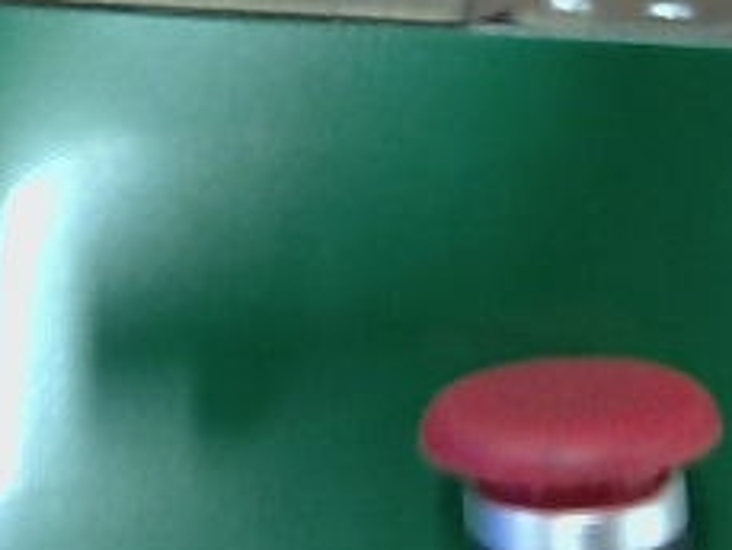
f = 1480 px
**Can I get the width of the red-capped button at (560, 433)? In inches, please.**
Approximately 0.8 in.

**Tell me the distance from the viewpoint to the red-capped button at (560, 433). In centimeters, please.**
Its depth is about 21.0 cm.

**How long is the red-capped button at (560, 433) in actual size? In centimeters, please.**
I'd say 4.3 cm.

